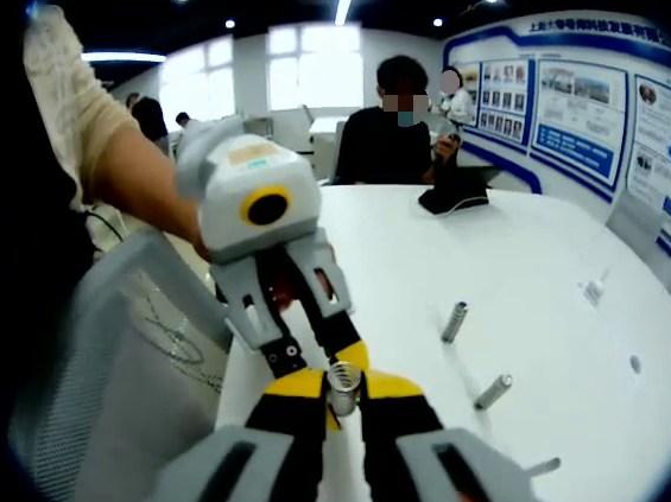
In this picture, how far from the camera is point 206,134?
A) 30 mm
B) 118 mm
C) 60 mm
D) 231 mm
B
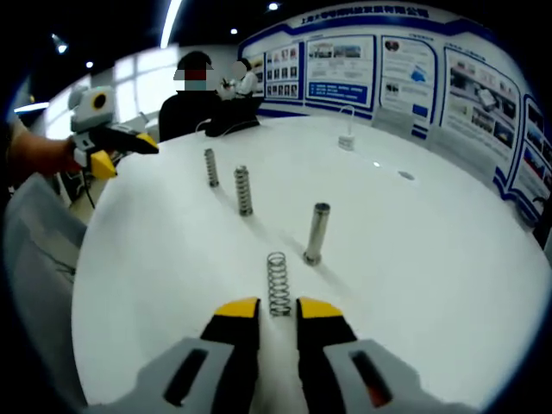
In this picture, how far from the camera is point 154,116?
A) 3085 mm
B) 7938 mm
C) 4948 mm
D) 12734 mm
A
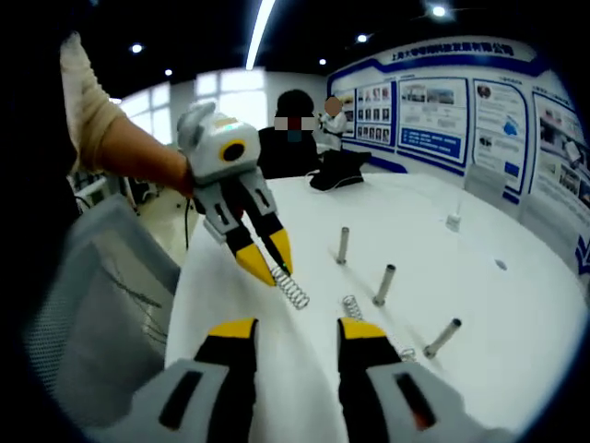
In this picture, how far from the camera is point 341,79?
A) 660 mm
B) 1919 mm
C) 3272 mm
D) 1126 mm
C
